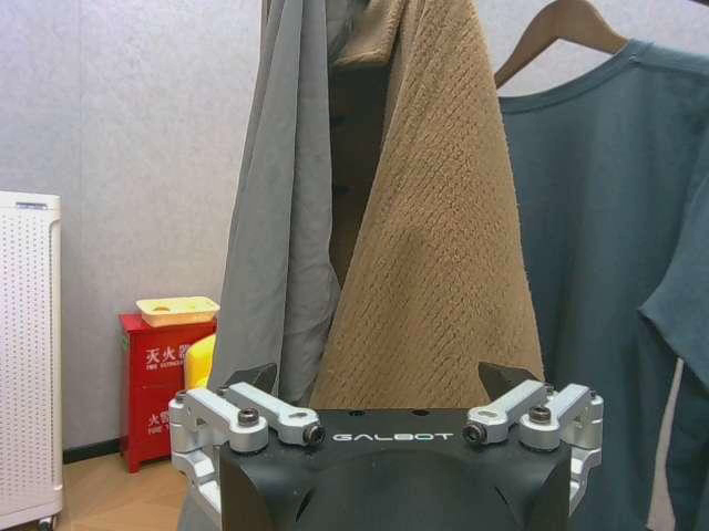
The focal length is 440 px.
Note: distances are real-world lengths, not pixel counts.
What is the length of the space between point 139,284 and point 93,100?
2.124 feet

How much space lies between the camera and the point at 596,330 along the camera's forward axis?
1.332 feet

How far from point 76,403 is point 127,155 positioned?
2.888 ft

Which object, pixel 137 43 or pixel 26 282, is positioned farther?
pixel 137 43

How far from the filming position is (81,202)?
1.461 m

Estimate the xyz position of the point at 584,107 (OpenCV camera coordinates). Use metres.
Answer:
(0.223, -0.161, 0.424)

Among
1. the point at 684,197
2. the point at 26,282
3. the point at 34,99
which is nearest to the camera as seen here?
the point at 684,197

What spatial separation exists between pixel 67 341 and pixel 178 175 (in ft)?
2.284

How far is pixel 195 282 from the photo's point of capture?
5.607 feet

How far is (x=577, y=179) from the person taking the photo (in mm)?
422

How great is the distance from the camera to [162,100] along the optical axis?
1.566 m

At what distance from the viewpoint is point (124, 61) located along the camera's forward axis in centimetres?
147.4

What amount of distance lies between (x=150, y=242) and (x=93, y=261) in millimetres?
196

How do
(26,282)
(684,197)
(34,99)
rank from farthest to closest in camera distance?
(34,99) → (26,282) → (684,197)

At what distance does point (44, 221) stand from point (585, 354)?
1.256 metres

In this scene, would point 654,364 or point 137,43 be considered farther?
point 137,43

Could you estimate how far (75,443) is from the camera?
1.486 m

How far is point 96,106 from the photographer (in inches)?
56.97

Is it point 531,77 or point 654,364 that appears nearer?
point 654,364

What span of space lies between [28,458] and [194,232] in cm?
88.6

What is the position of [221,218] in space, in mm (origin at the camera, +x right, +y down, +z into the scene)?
(-540, -214, 1738)

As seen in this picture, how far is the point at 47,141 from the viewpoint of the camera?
1.380 meters

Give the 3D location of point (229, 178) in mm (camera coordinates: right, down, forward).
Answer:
(-505, -374, 1739)
